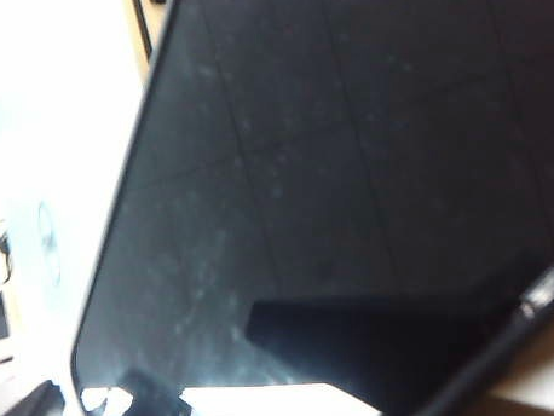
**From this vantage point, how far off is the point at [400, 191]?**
Approximately 7.5 centimetres

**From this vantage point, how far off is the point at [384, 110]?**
Approximately 7.5 centimetres

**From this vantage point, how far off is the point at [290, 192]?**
Approximately 9.3 centimetres

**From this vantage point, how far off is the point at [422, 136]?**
Approximately 7.1 centimetres

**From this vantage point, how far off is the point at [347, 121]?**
Approximately 8.1 centimetres

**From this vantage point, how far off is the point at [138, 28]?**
Approximately 13.9 centimetres

